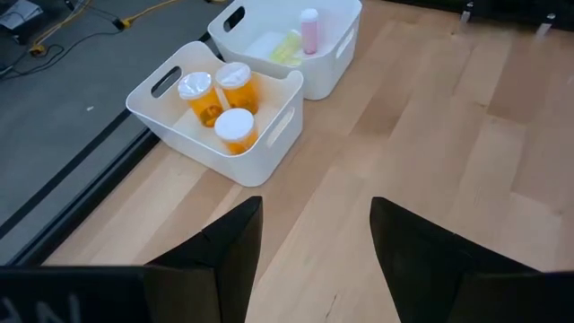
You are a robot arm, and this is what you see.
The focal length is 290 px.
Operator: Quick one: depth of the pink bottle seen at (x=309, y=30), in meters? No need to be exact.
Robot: 0.44 m
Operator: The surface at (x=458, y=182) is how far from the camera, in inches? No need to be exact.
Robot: 13 in
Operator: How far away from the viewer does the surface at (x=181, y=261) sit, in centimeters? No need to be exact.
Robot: 6 cm
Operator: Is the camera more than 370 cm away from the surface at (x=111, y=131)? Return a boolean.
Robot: False
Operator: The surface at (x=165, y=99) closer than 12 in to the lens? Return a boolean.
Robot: False
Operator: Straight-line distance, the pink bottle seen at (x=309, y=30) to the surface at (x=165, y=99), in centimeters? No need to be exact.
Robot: 24 cm
